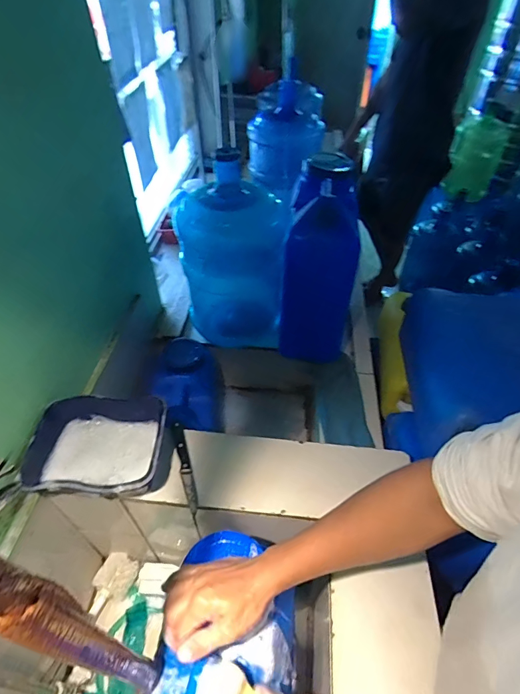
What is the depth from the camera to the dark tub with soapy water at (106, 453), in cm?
63.7
